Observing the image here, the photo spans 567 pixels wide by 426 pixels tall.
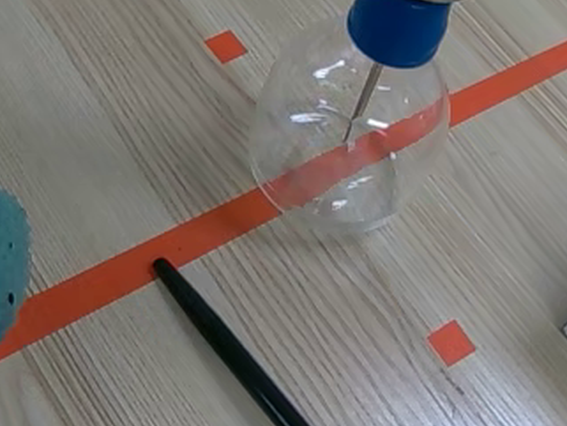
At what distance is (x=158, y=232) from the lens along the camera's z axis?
0.353 meters

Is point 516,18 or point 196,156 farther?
point 516,18

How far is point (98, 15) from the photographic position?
413mm

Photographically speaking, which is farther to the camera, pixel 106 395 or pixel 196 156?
pixel 196 156

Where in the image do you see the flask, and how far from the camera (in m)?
[343,114], 0.299 m

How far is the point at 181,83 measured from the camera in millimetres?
399

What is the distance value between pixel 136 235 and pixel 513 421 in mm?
207

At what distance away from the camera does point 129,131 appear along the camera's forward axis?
378 millimetres

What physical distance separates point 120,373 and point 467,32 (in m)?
0.314

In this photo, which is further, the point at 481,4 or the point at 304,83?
the point at 481,4

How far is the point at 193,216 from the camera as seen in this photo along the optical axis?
1.180ft

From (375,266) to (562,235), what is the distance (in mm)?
121

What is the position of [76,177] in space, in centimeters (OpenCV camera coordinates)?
(-10.2, -1.8, 36.0)

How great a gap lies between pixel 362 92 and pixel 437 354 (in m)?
0.140

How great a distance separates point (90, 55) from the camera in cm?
39.8

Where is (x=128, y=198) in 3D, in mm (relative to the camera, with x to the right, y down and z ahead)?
(-77, -7, 359)

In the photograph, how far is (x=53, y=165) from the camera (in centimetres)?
36.1

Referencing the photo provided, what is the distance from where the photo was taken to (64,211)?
13.78 inches
